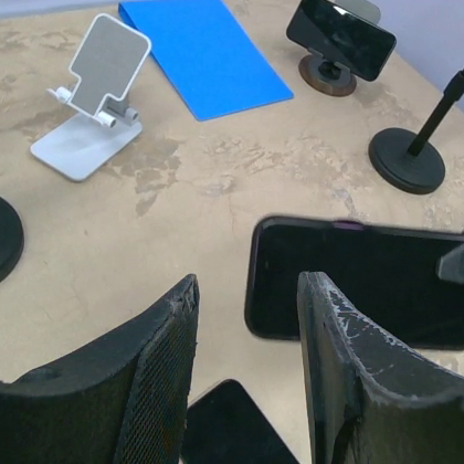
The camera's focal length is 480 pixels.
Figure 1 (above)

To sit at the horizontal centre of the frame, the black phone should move left.
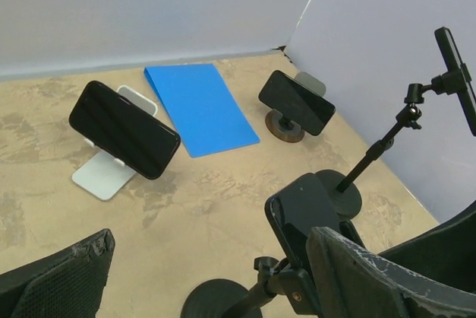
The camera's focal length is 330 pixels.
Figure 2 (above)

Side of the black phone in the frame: left.
